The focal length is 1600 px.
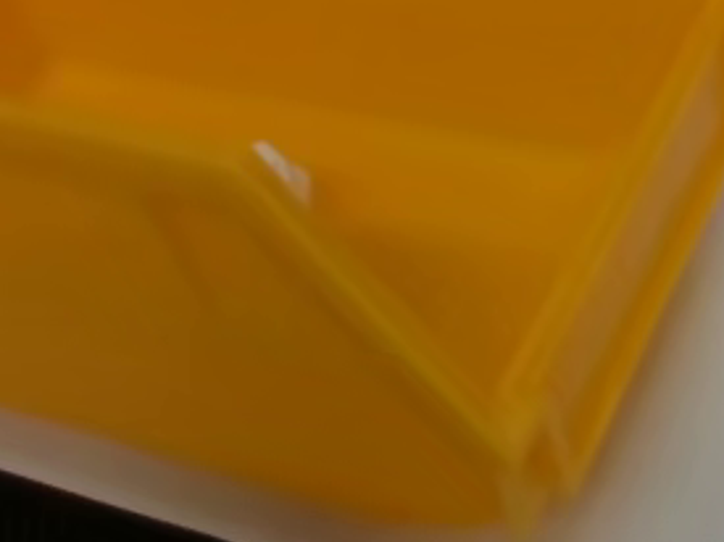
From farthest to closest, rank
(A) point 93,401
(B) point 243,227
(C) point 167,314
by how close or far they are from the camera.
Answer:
(A) point 93,401, (C) point 167,314, (B) point 243,227

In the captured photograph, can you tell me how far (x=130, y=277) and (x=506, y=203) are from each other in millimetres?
125

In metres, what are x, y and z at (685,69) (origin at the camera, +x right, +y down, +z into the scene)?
(0.063, -0.039, 0.314)

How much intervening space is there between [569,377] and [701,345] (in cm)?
7.3

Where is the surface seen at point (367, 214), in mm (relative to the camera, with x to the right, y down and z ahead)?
(1, -14, 392)

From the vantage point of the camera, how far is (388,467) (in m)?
0.296

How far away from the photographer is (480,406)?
25.9 centimetres

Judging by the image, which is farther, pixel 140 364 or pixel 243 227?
pixel 140 364

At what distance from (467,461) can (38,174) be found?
8.7 cm

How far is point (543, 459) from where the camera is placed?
275 millimetres

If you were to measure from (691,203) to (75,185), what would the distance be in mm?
130

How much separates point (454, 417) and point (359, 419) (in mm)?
29

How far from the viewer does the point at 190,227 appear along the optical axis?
0.260 m

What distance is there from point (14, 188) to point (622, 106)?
148mm

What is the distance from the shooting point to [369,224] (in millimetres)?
389

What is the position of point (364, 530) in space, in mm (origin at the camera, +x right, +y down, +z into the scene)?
(1, 54, 333)

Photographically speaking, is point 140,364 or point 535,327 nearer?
point 535,327

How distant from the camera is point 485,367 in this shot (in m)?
0.352

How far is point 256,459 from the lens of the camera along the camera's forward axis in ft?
1.069

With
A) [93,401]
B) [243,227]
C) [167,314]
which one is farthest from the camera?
[93,401]

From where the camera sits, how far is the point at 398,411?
27.3 cm

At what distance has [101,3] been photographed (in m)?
0.423

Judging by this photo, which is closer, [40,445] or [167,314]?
[167,314]
